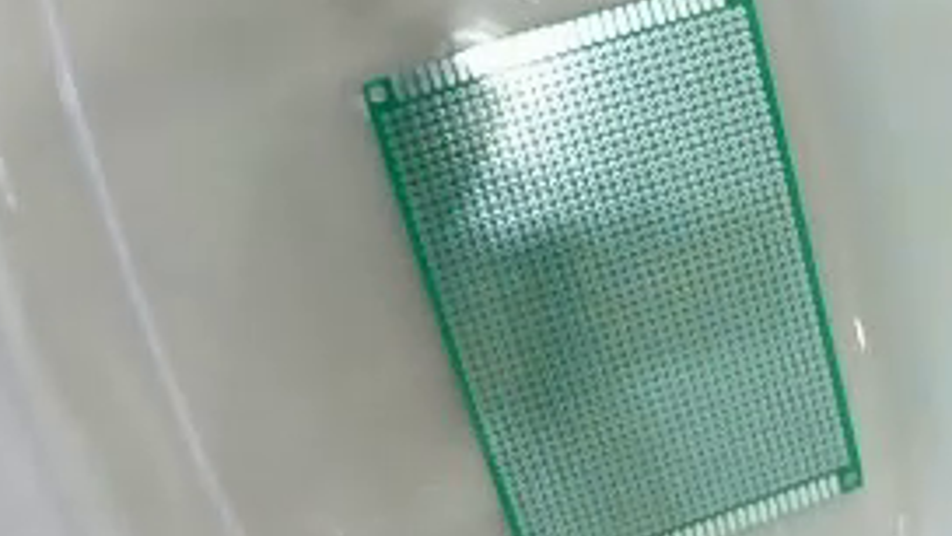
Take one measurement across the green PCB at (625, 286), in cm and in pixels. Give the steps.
True size ≈ 8.1 cm
Edges: (447, 344), (807, 228)
Size in the image = √((807 - 447)² + (344 - 228)²) = 378 px
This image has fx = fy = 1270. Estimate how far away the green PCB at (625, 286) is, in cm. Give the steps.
Distance = focal length × true size / size in the image = 1270 × 8.1 / 378 = 27.2 cm
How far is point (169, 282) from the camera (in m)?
0.245
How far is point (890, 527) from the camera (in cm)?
30.1
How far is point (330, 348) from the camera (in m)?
0.257
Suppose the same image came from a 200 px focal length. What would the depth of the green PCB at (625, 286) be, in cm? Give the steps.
Distance = focal length × true size / size in the image = 200 × 8.1 / 378 = 4.3 cm
